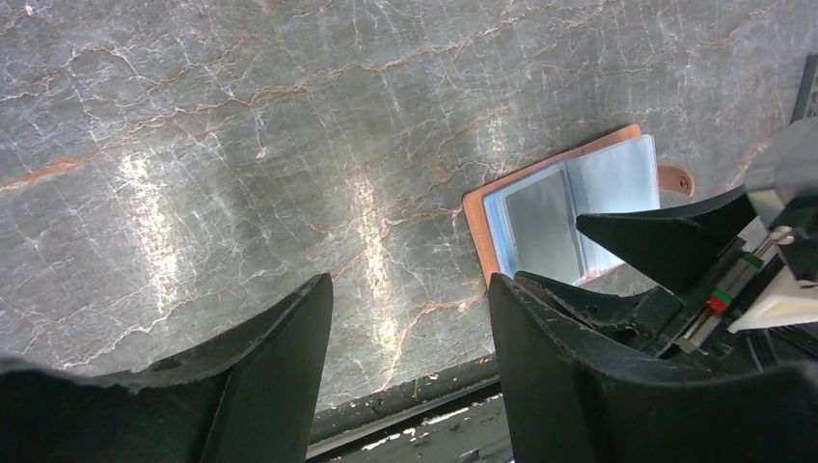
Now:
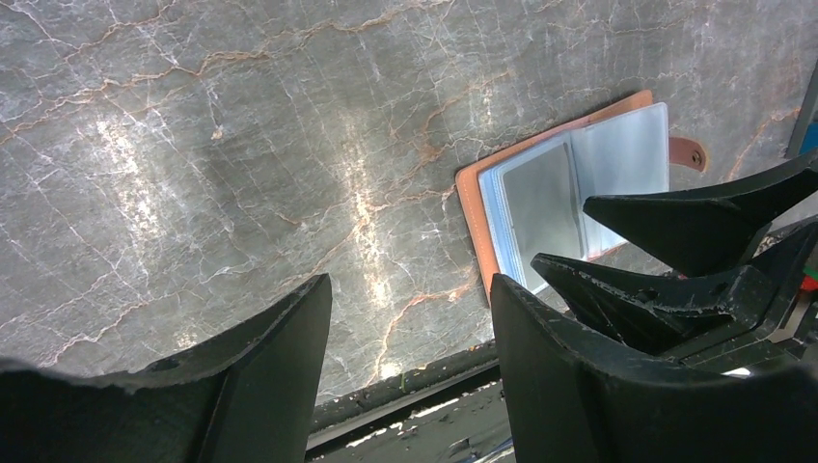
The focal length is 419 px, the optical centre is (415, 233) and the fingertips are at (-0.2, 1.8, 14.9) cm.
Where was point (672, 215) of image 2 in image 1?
[648, 232]
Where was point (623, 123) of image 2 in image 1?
[613, 154]
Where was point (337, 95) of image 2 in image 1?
[362, 123]
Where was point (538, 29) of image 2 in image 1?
[536, 69]
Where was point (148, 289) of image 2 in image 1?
[195, 287]
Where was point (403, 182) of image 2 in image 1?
[418, 200]
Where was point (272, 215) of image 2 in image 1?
[303, 225]
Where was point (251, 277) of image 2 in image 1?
[283, 280]
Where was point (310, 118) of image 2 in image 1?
[339, 142]
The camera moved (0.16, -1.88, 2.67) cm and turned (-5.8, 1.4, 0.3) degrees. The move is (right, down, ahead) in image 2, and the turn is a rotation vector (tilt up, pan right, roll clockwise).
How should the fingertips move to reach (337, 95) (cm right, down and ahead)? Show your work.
Match in image 1: (362, 123)
Lens distortion: small
Without the rotation = (362, 123) rotated by (5.8, -1.4, -0.3) degrees = (349, 76)
Disparity in y = 76 - 95 = -19 px
Pixels from centre = 76 - 233 = -157 px
Depth = (focal length * move down - pixels from centre * move ahead) / disparity = (419 * (-1.88) - (-157) * 2.67) / (-19) = (-787.72 - (-419.19)) / (-19) = -368.53 / (-19) = 19.4 cm
Right of the camera = (x - centre x) * depth / focal length = (337 - 415) * 19.4 / 419 = -3.6 cm
Down from the camera = (y - centre y) * depth / focal length = (95 - 233) * 19.4 / 419 = -6.4 cm
Offset = (right, down, depth) - fingertips = (-3.6, -6.4, 19.4) - (-0.2, 1.8, 14.9) = (-3.4, -8.2, 4.5) cm
Between the fingers? no
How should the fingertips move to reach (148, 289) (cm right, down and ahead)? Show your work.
Match in image 1: (195, 287)
Lens distortion: small
Without the rotation = (195, 287) rotated by (5.8, -1.4, -0.3) degrees = (184, 246)
Disparity in y = 246 - 289 = -43 px
Pixels from centre = 246 - 233 = 13 px
Depth = (focal length * move down - pixels from centre * move ahead) / disparity = (419 * (-1.88) - 13 * 2.67) / (-43) = (-787.72 - 34.71) / (-43) = -822.43 / (-43) = 19.1 cm
Right of the camera = (x - centre x) * depth / focal length = (148 - 415) * 19.1 / 419 = -12.2 cm
Down from the camera = (y - centre y) * depth / focal length = (289 - 233) * 19.1 / 419 = 2.6 cm
Offset = (right, down, depth) - fingertips = (-12.2, 2.6, 19.1) - (-0.2, 1.8, 14.9) = (-12.0, 0.8, 4.2) cm
Between the fingers? no
